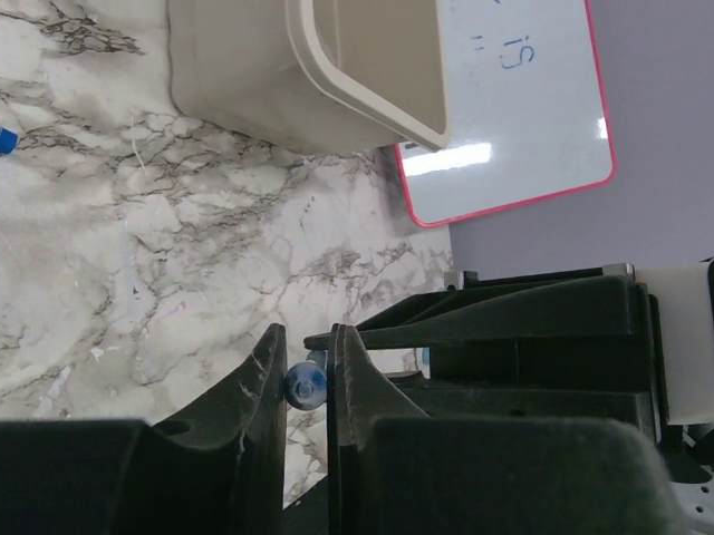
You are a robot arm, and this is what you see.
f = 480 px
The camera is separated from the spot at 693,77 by 65 cm.
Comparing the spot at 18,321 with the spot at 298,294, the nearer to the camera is the spot at 18,321.
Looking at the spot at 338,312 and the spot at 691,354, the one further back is the spot at 338,312.
